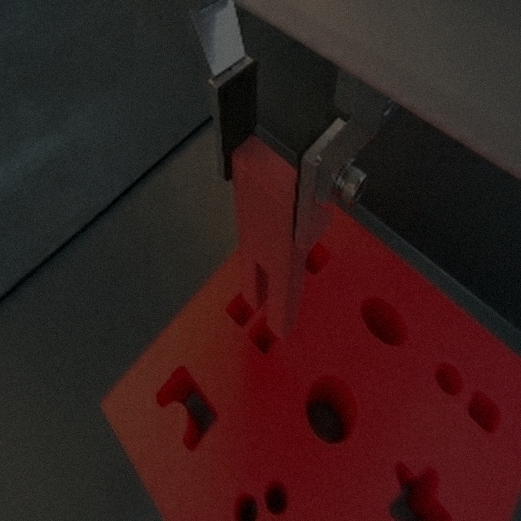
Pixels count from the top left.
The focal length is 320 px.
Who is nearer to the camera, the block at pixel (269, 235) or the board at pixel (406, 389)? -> the block
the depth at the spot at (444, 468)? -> 20.0cm
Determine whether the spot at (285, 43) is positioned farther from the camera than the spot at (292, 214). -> yes
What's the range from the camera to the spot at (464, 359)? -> 22.9cm
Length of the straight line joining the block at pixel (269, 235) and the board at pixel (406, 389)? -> 14.4cm
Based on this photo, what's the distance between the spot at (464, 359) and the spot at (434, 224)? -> 11.5cm
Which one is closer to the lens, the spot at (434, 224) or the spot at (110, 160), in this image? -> the spot at (434, 224)
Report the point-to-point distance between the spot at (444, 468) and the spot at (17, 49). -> 46.6cm
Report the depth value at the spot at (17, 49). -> 32.4cm
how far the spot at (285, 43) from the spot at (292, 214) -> 27.5cm
